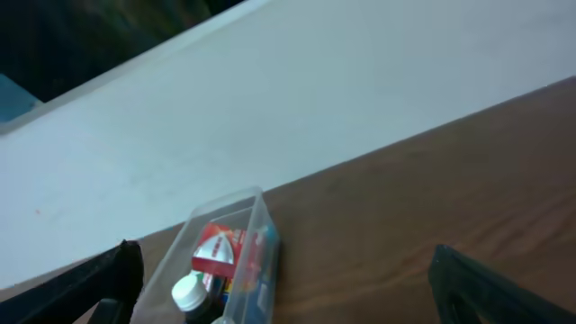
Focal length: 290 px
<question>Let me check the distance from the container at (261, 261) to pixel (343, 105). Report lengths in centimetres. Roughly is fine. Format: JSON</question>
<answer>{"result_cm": 34}</answer>
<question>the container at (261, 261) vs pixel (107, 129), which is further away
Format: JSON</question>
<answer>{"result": "pixel (107, 129)"}</answer>
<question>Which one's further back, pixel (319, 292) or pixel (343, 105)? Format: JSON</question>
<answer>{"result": "pixel (343, 105)"}</answer>
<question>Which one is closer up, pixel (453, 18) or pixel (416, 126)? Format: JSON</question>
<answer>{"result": "pixel (453, 18)"}</answer>
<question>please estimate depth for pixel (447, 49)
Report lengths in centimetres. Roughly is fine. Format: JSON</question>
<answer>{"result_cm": 54}</answer>
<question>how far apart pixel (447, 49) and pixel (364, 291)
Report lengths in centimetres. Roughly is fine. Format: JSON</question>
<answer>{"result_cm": 46}</answer>
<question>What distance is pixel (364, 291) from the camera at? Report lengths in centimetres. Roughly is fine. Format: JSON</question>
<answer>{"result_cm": 34}</answer>
